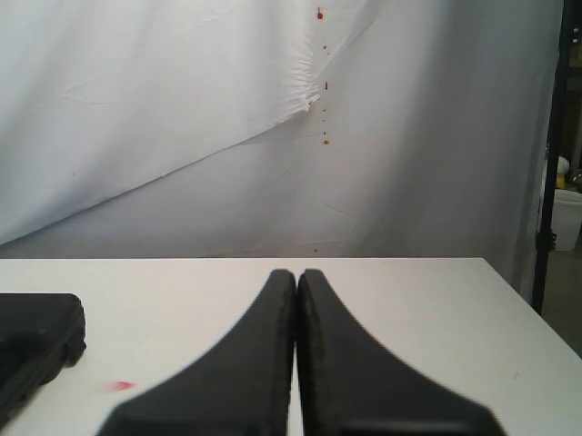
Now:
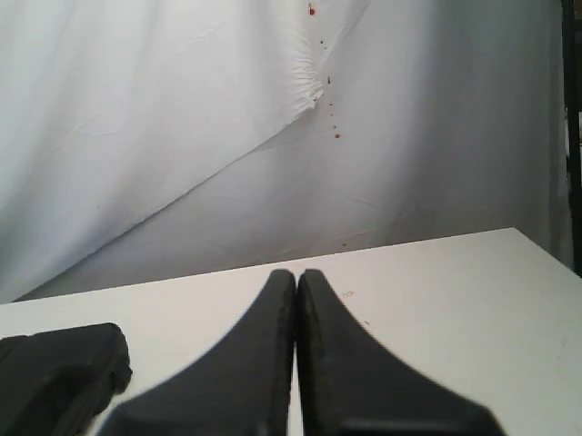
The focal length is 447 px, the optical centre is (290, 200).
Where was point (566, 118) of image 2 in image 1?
[546, 160]
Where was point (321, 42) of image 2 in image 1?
[324, 47]
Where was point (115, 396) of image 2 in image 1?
[64, 368]
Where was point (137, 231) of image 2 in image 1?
[110, 205]
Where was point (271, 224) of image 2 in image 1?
[247, 219]
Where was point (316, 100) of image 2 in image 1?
[310, 103]
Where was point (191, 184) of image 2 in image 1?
[172, 167]
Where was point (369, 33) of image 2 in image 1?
[373, 46]
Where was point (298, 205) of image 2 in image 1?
[277, 204]
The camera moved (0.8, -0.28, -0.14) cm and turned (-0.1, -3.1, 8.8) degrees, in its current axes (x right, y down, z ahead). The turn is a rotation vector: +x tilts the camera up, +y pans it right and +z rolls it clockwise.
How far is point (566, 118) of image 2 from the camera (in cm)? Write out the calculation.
In image 1: (546, 160)
Lens distortion: small
Corrected for the turn = (546, 160) rotated by (0.1, 3.1, -8.8) degrees = (570, 116)
Disparity in x = 570 - 566 = 4 px, too small to triangulate
Depth by eye ~ 96.2 cm
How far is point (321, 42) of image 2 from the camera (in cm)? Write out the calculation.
In image 1: (324, 47)
Lens distortion: small
Corrected for the turn = (324, 47) rotated by (0.1, 3.1, -8.8) degrees = (324, 40)
Disparity in x = 324 - 321 = 3 px, too small to triangulate
Depth by eye ~ 91.0 cm
